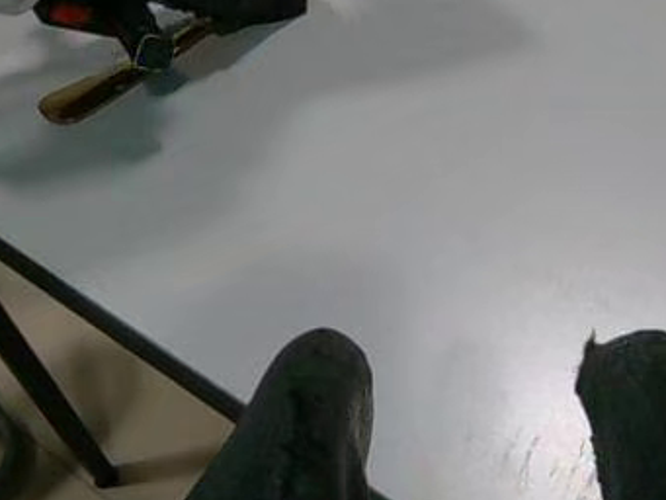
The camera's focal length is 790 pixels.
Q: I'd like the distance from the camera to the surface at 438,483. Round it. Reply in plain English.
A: Roughly 19cm.
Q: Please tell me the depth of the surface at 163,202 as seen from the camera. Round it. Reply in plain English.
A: 27cm or so.
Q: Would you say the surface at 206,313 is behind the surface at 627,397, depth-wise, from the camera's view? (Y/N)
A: Y
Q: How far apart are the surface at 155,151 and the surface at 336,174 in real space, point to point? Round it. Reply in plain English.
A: My estimate is 7cm.
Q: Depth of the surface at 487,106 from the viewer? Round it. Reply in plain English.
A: Close to 26cm.
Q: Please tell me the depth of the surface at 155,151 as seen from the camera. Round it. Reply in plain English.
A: It's roughly 28cm from the lens.
